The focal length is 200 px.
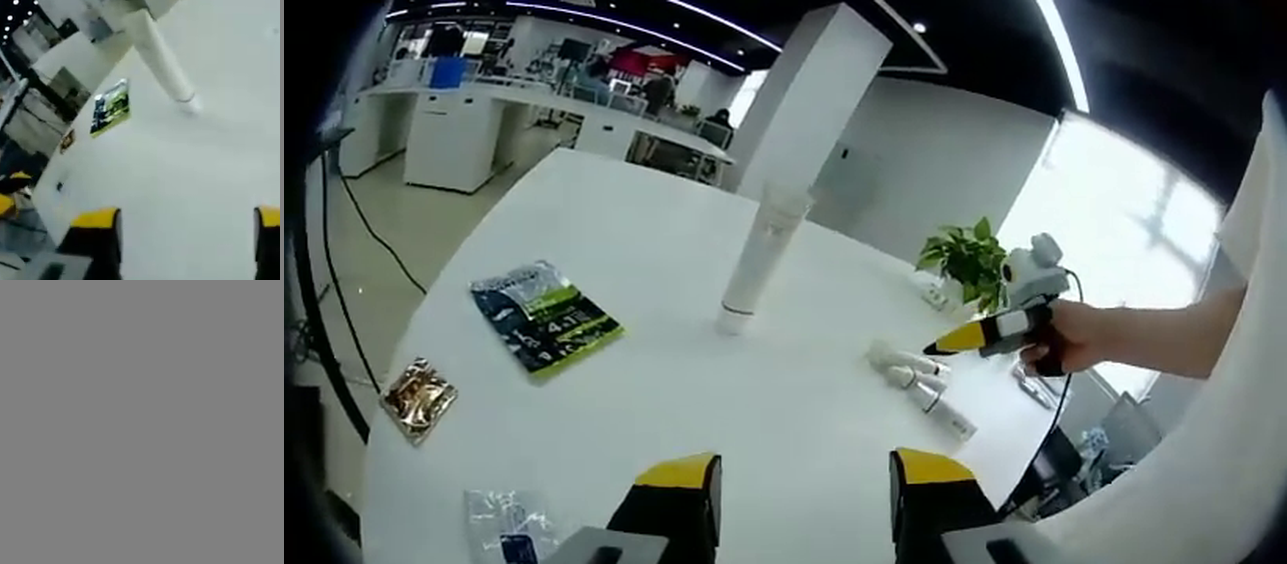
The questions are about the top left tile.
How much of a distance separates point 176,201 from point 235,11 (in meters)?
0.518

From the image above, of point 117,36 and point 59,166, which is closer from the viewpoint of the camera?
point 59,166

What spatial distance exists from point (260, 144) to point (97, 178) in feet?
0.961

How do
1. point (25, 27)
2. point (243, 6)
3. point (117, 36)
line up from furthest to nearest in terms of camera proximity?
point (25, 27) → point (117, 36) → point (243, 6)

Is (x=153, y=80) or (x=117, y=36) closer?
(x=153, y=80)

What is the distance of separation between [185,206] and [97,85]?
2.066 meters

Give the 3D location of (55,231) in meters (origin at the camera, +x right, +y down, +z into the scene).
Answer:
(-0.192, 0.196, 0.382)

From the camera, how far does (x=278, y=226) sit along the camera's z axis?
0.076 metres

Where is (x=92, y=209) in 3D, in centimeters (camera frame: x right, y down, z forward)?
(-8.9, 12.4, 34.6)

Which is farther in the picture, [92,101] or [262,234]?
[92,101]

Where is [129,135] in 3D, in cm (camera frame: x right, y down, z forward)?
(-2.0, -0.8, 39.1)

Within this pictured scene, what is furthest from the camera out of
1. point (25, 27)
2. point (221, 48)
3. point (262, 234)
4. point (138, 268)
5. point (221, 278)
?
point (25, 27)

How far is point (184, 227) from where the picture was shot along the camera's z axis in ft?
0.764

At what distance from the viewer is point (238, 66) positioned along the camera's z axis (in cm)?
32.0

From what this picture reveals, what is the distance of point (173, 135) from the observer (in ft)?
1.063

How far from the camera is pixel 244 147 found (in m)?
0.237

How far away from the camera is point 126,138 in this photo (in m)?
0.391

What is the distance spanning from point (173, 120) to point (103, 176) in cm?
16.7

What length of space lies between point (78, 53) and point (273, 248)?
2.169 m

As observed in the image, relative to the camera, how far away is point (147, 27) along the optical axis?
0.214 m

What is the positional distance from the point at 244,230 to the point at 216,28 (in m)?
0.465

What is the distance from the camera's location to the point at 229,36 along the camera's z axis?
1.254 ft

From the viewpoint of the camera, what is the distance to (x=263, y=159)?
0.213m
